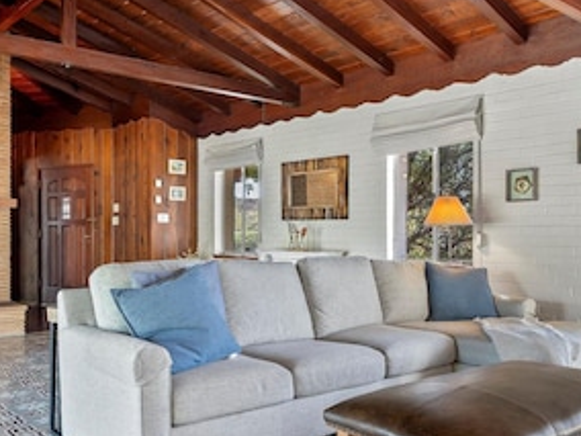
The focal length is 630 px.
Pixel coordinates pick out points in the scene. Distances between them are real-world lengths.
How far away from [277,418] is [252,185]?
5.43m

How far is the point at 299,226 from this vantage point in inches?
286

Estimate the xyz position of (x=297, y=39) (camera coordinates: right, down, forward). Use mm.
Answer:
(99, -1758, 6305)

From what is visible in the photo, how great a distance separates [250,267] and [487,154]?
244cm

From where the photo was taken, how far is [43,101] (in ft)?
34.0

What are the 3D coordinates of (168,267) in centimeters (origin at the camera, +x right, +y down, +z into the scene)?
(-60, 25, 333)

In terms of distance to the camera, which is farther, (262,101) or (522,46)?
(262,101)

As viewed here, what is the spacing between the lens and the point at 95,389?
2.90m

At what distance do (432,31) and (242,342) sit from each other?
10.4ft

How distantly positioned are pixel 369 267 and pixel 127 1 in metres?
4.20

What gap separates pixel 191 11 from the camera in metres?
6.57

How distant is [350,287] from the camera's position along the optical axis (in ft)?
13.5

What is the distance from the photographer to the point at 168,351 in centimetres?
277

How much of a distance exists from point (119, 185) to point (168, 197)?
81 cm

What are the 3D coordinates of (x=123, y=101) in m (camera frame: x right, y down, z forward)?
(-2.18, -1.56, 8.84)

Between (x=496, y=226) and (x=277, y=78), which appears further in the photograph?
(x=277, y=78)

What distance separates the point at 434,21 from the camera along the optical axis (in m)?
5.13

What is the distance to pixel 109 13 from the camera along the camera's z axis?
707 centimetres

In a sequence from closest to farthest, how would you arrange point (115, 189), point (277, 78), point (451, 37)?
point (451, 37) → point (277, 78) → point (115, 189)

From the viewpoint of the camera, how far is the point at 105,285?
3.14 m

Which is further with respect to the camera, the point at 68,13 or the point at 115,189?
the point at 115,189

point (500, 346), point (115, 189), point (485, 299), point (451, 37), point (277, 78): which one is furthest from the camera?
point (115, 189)

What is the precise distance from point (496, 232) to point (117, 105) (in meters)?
5.96
